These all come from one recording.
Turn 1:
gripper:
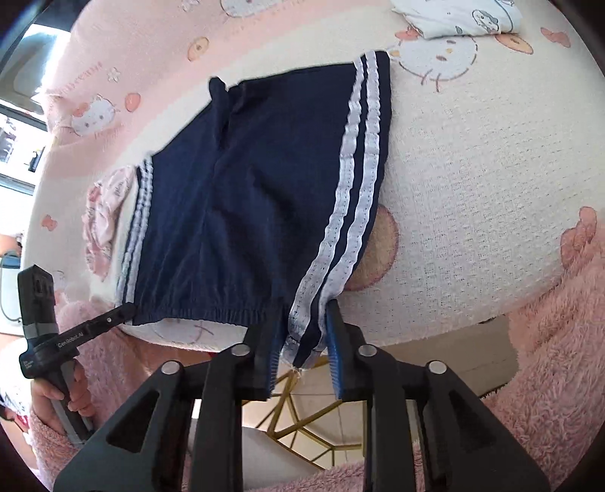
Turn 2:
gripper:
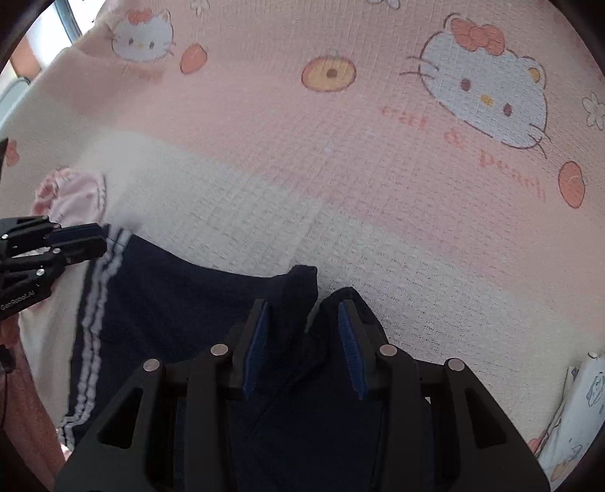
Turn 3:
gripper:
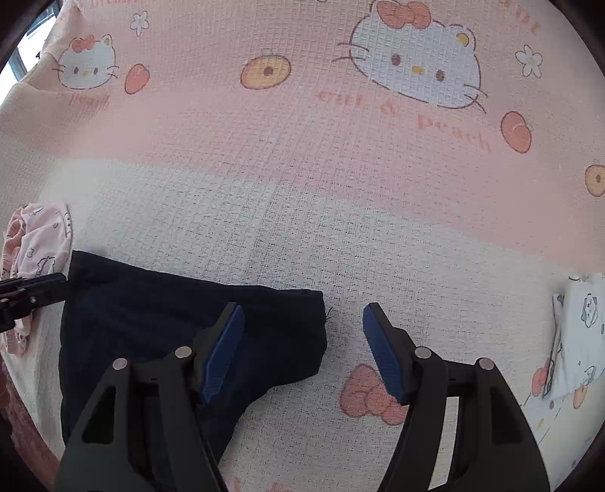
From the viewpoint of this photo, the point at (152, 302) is 172 mm away.
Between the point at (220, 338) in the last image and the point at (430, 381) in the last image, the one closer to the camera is the point at (430, 381) in the last image.
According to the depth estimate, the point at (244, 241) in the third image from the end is 208 mm from the camera.
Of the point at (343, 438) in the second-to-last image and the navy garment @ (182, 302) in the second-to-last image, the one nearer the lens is the point at (343, 438) in the second-to-last image.
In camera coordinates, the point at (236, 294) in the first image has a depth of 187 mm.
